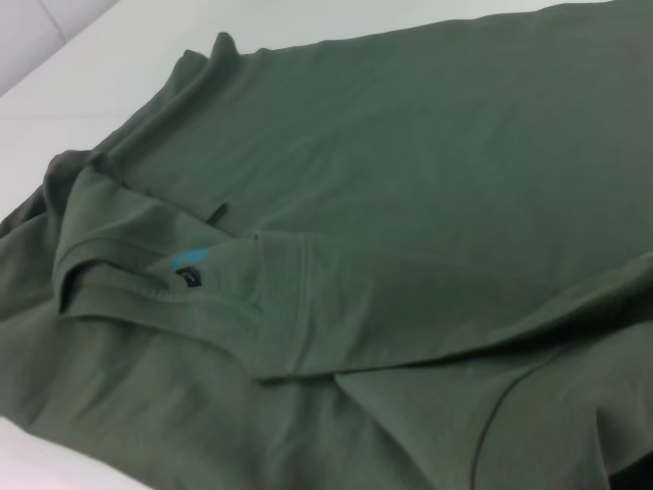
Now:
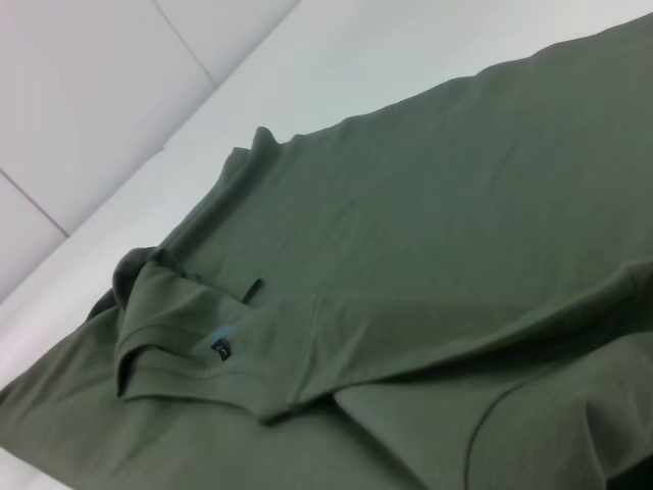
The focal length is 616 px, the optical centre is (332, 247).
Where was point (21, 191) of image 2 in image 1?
out of view
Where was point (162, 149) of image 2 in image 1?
out of view
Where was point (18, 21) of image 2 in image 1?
out of view
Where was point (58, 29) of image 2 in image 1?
out of view
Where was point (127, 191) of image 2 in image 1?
out of view
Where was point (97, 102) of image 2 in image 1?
out of view
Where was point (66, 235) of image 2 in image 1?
out of view
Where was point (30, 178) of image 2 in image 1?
out of view
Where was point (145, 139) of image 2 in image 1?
out of view
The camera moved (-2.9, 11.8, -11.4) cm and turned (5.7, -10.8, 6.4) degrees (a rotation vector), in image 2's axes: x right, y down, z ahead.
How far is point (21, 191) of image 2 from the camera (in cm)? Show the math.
In image 1: out of view, so can't triangulate
Estimated depth ~ 91.5 cm
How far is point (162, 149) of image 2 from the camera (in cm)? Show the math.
In image 1: out of view, so can't triangulate
Estimated depth ~ 101.2 cm
